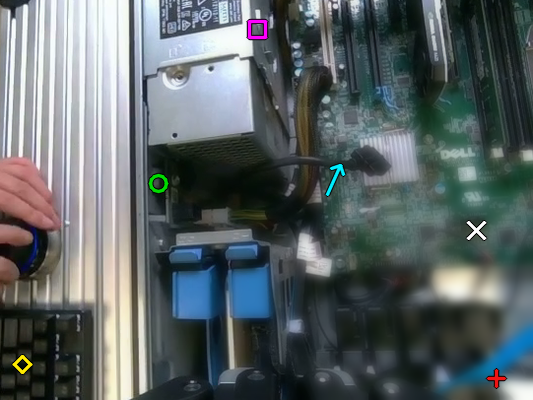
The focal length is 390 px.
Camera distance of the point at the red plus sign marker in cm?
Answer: 24
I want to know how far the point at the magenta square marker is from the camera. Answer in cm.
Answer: 24
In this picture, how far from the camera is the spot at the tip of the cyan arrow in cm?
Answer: 26
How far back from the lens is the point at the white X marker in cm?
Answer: 32
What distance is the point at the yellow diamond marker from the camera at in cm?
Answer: 36
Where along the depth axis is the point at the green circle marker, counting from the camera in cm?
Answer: 23
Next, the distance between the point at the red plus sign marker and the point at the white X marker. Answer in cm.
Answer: 12
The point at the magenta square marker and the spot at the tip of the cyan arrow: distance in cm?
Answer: 10
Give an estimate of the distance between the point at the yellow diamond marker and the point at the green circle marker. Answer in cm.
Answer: 27
